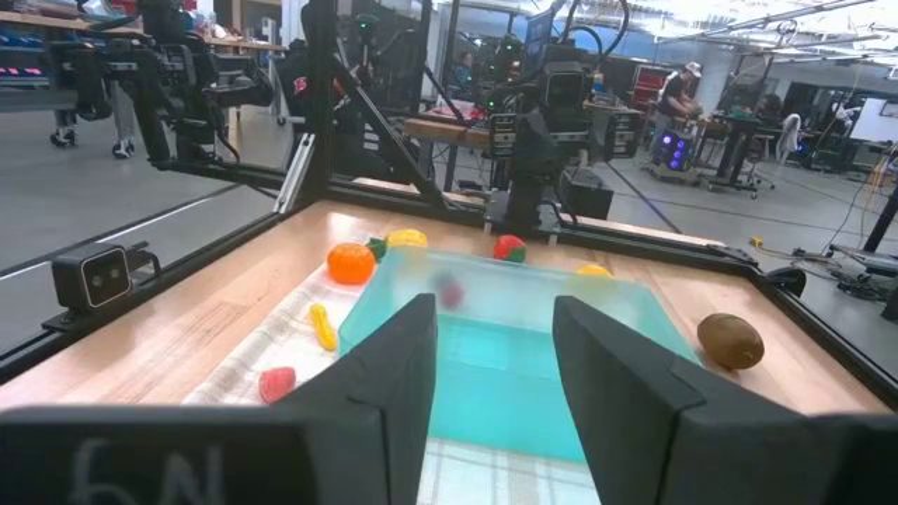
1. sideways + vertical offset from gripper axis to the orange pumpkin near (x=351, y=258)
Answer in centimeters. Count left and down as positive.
[11.4, 12.5]
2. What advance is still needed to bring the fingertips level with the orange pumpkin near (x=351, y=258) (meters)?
0.364
